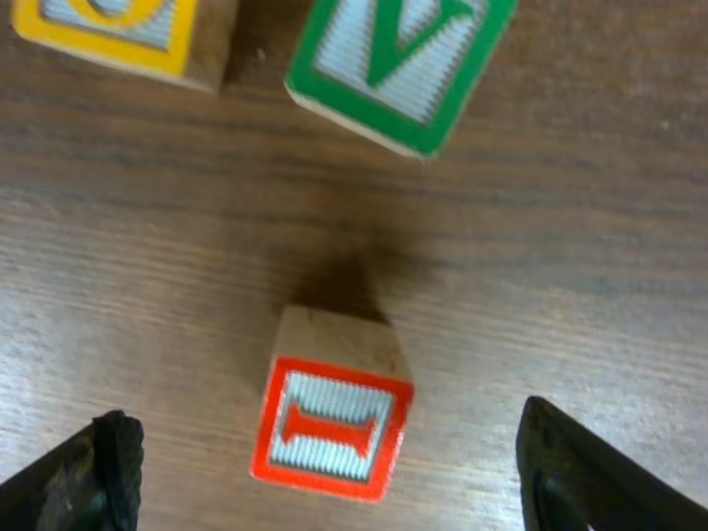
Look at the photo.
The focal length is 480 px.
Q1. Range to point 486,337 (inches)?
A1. 5.1 in

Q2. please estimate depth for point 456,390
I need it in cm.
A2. 13.2 cm

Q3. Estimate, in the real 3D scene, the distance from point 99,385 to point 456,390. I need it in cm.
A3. 9.8 cm

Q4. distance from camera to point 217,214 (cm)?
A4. 11.7 cm

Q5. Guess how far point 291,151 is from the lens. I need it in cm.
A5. 11.4 cm

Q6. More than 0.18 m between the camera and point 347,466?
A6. no

